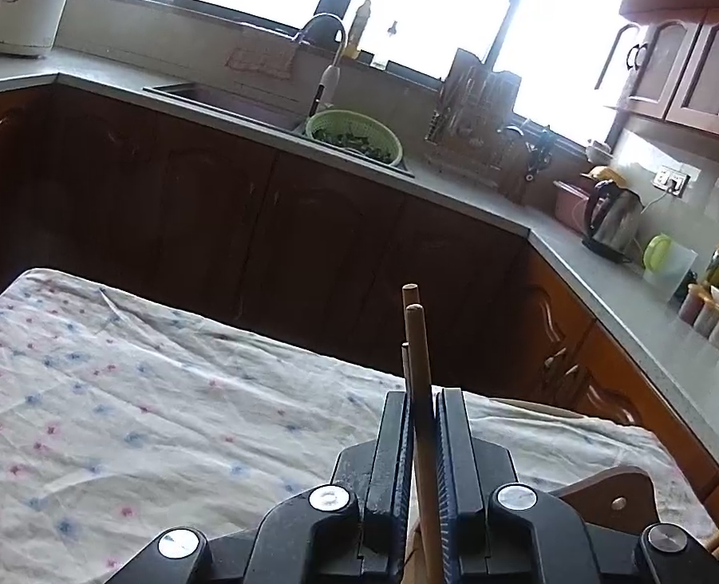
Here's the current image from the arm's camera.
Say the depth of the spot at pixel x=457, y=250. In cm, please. 132.2 cm
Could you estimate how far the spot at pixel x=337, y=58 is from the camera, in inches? 59.5 in
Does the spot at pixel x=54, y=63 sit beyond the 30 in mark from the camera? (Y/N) Y
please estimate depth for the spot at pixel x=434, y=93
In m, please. 1.657 m
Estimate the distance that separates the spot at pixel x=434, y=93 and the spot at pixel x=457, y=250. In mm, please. 687 mm
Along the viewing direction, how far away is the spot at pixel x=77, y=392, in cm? 33.2 cm
